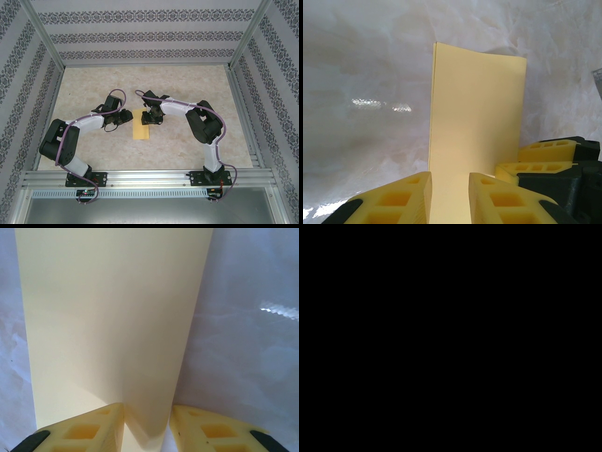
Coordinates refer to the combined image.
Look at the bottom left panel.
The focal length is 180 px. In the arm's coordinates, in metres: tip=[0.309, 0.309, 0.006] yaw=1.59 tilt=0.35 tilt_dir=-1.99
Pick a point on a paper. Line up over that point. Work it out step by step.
Paper: at (107, 321)
Spot straight below the gripper: (150, 411)
Gap right in the picture ≈ -0.017 m
Gap up in the picture ≈ 0.046 m
Picture right, in the arm's axes = (cos(yaw), sin(yaw)) = (cos(1.59), sin(1.59)) = (-0.019, 1.000)
Picture up, in the arm's axes = (-sin(yaw), cos(yaw)) = (-1.000, -0.019)
Move = gap right × picture right + gap up × picture up = -0.017 × (-0.019, 1.000) + 0.046 × (-1.000, -0.019) = (-0.046, -0.018) m
Goal = tip + move = (0.309, 0.309) + (-0.046, -0.018) = (0.263, 0.291) m
Length of the move = √((-0.046)² + (-0.018)²) = 0.049 m
Already lined up (within 0.02 m)? 0.049 ≥ 0.02, so no
